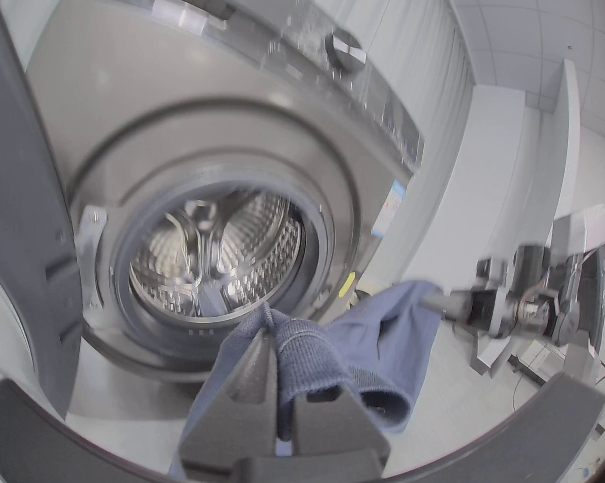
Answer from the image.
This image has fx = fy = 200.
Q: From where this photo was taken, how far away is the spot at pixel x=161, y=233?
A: The camera is separated from the spot at pixel x=161, y=233 by 44.5cm.
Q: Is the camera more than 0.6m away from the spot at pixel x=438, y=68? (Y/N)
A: Y.
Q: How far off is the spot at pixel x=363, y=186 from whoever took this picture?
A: The spot at pixel x=363, y=186 sits 32.4cm from the camera.
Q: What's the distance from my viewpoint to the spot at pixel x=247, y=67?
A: From the lens, the spot at pixel x=247, y=67 is about 14.7cm away.
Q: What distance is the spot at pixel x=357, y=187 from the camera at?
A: The spot at pixel x=357, y=187 appears at a camera distance of 31.9cm.
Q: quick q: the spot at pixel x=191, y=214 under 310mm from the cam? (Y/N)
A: N.
